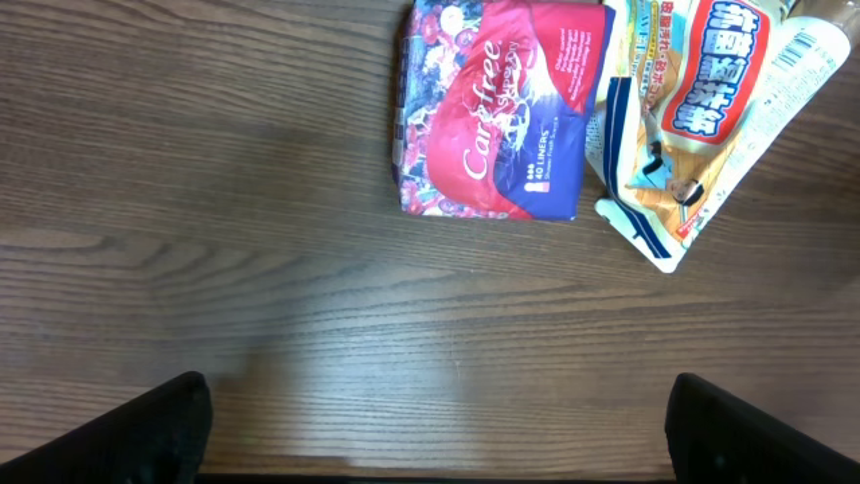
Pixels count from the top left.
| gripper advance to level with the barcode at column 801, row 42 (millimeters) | 240 |
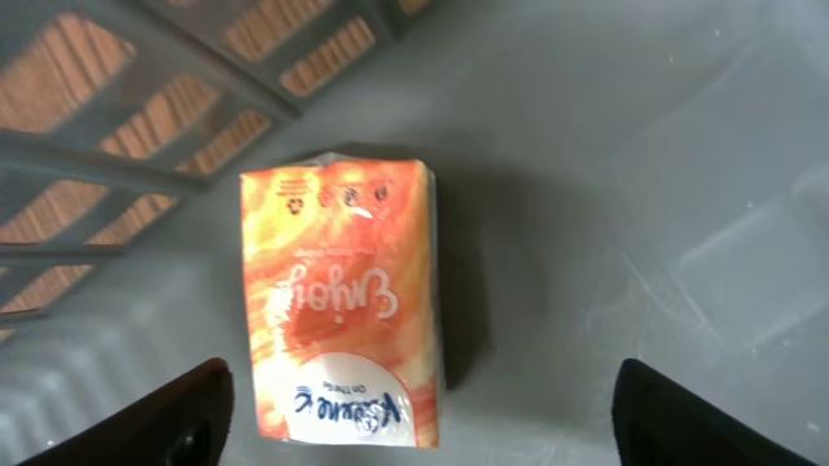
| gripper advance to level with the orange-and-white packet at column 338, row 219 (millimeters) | 31 |
